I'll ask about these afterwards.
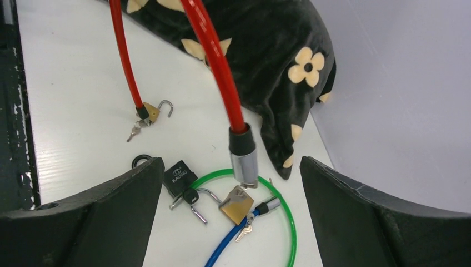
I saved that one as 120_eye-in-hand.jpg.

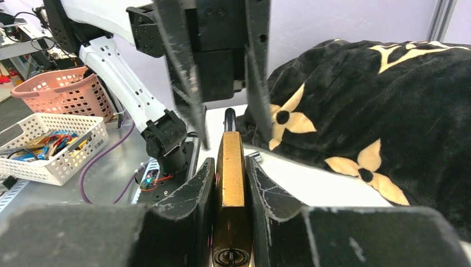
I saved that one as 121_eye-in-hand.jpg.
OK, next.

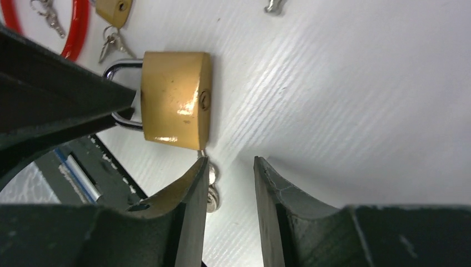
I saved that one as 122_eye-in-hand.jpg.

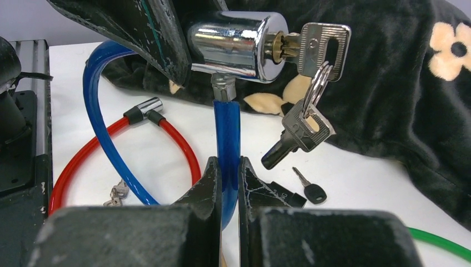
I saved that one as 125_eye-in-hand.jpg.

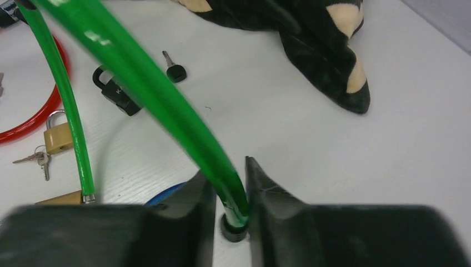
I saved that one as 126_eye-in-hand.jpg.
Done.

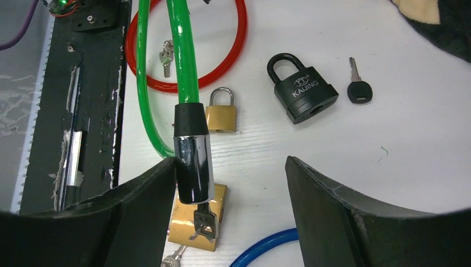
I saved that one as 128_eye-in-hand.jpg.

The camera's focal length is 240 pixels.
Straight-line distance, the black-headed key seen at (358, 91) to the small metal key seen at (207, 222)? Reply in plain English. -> Measured in 3D, the distance from the black-headed key seen at (358, 91) to the small metal key seen at (207, 222) is 23.5 cm.
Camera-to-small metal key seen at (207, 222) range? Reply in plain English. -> The range from the camera to the small metal key seen at (207, 222) is 14.1 cm.
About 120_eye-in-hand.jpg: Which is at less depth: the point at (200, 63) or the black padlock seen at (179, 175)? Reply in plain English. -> Checking the point at (200, 63) against the black padlock seen at (179, 175), the one with less depth is the black padlock seen at (179, 175).
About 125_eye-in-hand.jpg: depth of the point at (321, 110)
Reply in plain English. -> From the lens, the point at (321, 110) is about 38.4 cm away.
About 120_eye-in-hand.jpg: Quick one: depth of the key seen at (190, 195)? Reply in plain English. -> The distance from the camera to the key seen at (190, 195) is 44.0 cm.
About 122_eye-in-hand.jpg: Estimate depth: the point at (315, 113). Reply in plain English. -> Along the camera's viewing axis, the point at (315, 113) is 13.7 cm out.
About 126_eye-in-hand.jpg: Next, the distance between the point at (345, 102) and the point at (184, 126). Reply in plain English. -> The distance of the point at (345, 102) from the point at (184, 126) is about 29.8 cm.
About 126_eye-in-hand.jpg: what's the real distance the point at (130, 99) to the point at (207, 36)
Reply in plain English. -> The distance of the point at (130, 99) from the point at (207, 36) is about 15.9 cm.
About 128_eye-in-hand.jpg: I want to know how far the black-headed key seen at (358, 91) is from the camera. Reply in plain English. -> The image puts the black-headed key seen at (358, 91) at a depth of 27.8 cm.
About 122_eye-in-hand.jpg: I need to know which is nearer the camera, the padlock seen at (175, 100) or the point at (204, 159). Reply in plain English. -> Between the padlock seen at (175, 100) and the point at (204, 159), the one that comes first in depth is the point at (204, 159).
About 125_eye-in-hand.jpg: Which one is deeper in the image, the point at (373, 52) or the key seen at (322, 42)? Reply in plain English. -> Looking at the key seen at (322, 42) and the point at (373, 52), the one further back is the point at (373, 52).
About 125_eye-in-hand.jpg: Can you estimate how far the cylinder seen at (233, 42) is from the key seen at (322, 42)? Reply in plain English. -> The Euclidean distance from the key seen at (322, 42) to the cylinder seen at (233, 42) measures 3.1 cm.
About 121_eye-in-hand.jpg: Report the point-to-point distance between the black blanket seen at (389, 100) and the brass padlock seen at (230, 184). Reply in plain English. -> The segment joining the black blanket seen at (389, 100) and the brass padlock seen at (230, 184) has a length of 39.2 cm.
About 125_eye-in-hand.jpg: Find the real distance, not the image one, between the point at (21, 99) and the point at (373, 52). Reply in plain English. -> Taking depth into account, the point at (21, 99) and the point at (373, 52) are 52.7 cm apart.
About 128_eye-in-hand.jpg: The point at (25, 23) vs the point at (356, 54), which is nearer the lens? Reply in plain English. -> Between the point at (25, 23) and the point at (356, 54), the one closer to the camera is the point at (356, 54).
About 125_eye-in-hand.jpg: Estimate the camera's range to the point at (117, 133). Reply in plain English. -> The depth of the point at (117, 133) is 35.8 cm.
